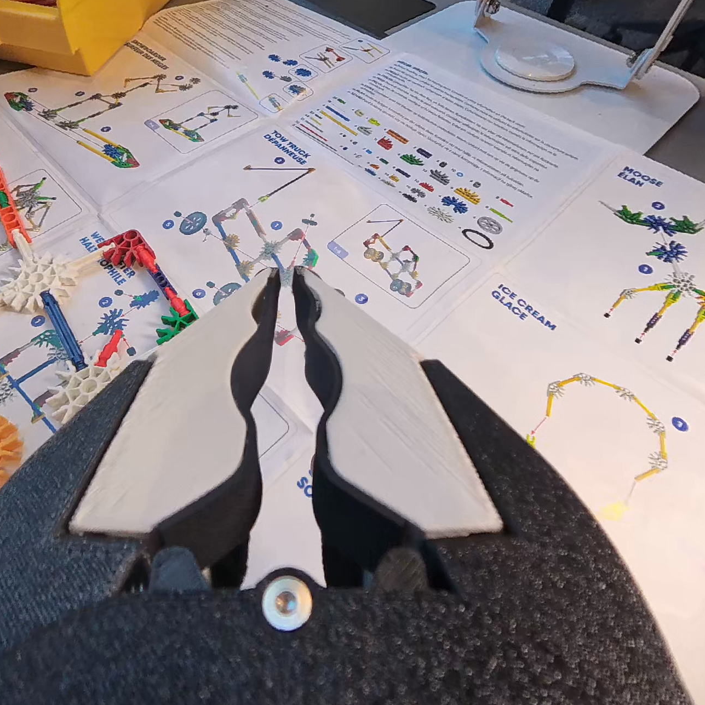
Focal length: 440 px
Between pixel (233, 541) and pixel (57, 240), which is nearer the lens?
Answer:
pixel (233, 541)
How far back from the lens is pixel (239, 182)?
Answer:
269 mm
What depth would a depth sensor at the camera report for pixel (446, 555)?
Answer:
65 mm
